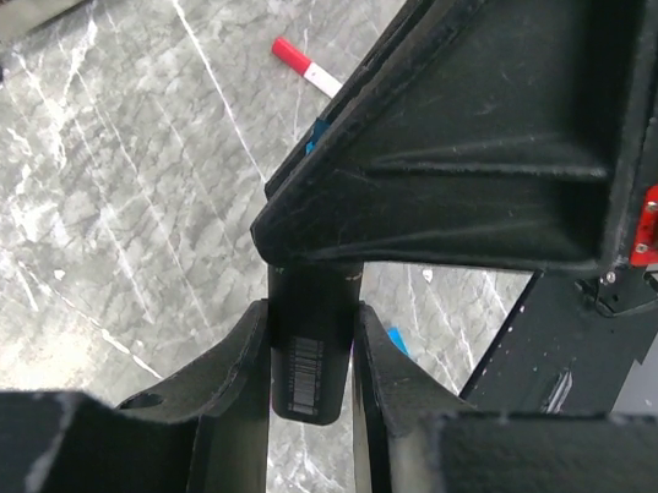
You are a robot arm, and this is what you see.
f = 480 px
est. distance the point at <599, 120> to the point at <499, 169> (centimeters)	2.0
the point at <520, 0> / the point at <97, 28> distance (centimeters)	31.7
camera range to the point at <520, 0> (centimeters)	8.5
